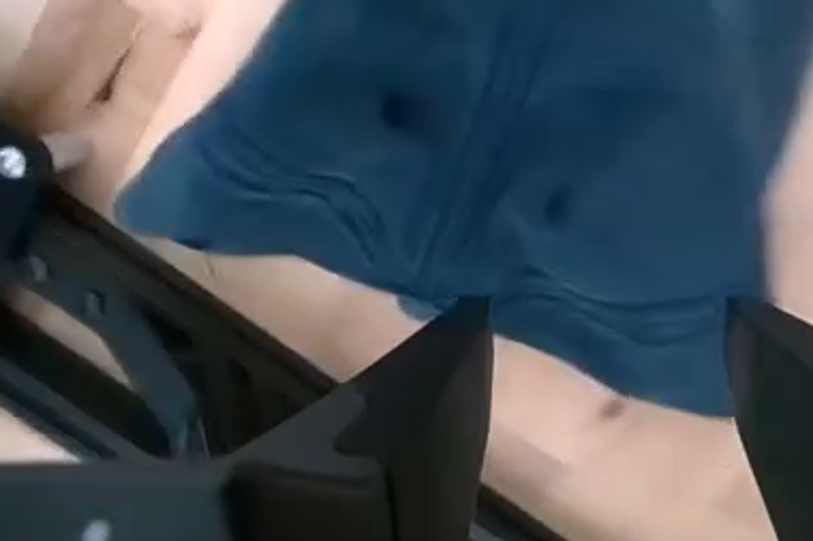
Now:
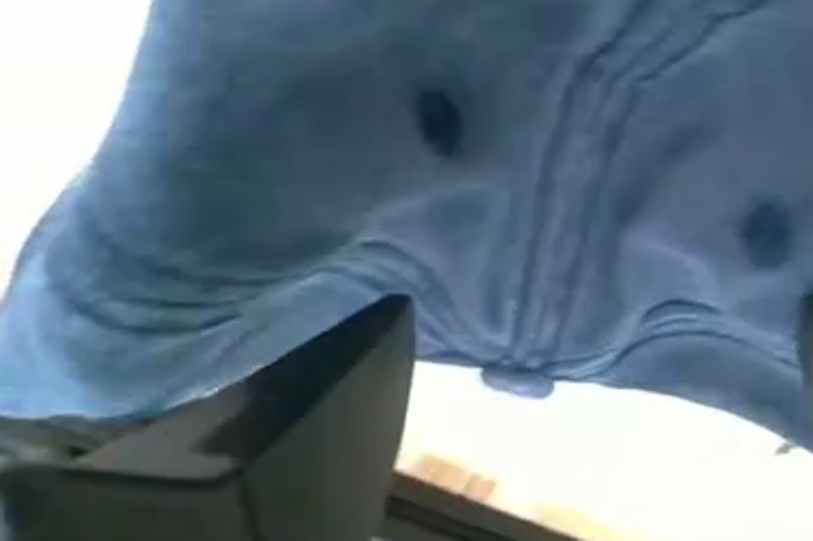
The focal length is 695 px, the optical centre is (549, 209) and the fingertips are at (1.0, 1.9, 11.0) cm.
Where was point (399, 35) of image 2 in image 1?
[380, 60]
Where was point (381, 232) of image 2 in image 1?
[352, 175]
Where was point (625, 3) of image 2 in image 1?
[486, 63]
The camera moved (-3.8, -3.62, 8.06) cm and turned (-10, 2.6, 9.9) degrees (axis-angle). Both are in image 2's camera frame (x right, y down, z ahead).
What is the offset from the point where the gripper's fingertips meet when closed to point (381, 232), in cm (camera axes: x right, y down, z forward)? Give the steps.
Same point in image 1: (352, 175)
Lens distortion: small
With the camera's turn undone = (352, 175) rotated by (10, -2.6, -9.9) degrees = (300, 89)
Parallax in y = 89 - 232 = -143 px
Pixels from centre = 89 - 209 = -120 px
Depth = (focal length * move down - pixels from centre * move ahead) / parallax = (695 * (-3.62) - (-120) * 8.06) / (-143) = (-2515.9 - (-967.2)) / (-143) = -1548.7 / (-143) = 10.8 cm
Right of the camera = (x - centre x) * depth / focal length = (381 - 549) * 10.8 / 695 = -2.6 cm
Down from the camera = (y - centre y) * depth / focal length = (232 - 209) * 10.8 / 695 = 0.4 cm
From the fingertips = (right, down, depth) - fingertips = (-2.6, 0.4, 10.8) - (1.0, 1.9, 11.0) = (-3.6, -1.5, -0.2) cm
Between the fingers? maybe
